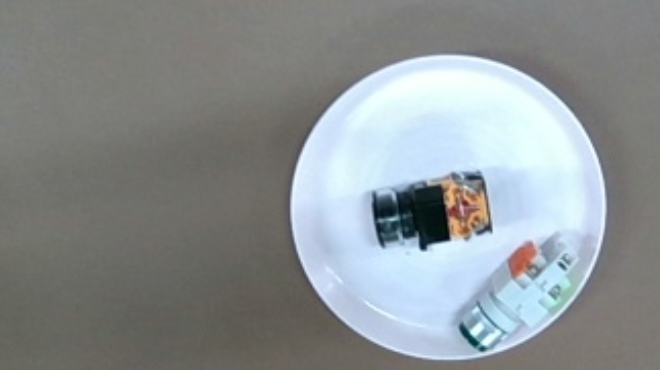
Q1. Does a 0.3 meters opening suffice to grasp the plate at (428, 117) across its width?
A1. yep

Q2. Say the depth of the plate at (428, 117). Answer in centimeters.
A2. The camera is 47.1 centimeters from the plate at (428, 117).

